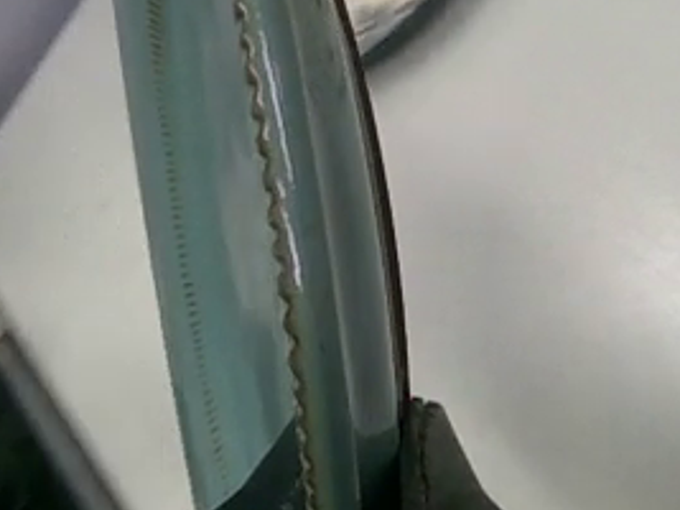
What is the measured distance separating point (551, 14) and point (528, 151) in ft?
0.232

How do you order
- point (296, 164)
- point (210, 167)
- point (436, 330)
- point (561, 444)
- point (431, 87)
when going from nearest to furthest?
point (296, 164) → point (210, 167) → point (561, 444) → point (436, 330) → point (431, 87)

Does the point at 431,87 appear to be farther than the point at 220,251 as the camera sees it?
Yes

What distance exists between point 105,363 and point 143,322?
36 millimetres

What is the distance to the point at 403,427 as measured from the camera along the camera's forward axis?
127 mm

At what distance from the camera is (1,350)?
0.655m

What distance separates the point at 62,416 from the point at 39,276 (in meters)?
0.112

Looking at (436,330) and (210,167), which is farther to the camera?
(436,330)

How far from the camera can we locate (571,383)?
39.9 centimetres

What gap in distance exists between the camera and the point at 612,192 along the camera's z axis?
0.416 metres

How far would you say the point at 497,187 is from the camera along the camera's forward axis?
1.497 feet

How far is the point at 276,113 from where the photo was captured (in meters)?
0.100

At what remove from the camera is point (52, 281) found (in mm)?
663

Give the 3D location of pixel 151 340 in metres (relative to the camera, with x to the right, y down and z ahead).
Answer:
(-0.106, 0.049, 0.578)

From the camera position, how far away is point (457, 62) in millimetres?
499

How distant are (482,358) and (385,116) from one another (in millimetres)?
149

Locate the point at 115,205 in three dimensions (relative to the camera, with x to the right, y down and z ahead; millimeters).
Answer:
(-140, -31, 645)
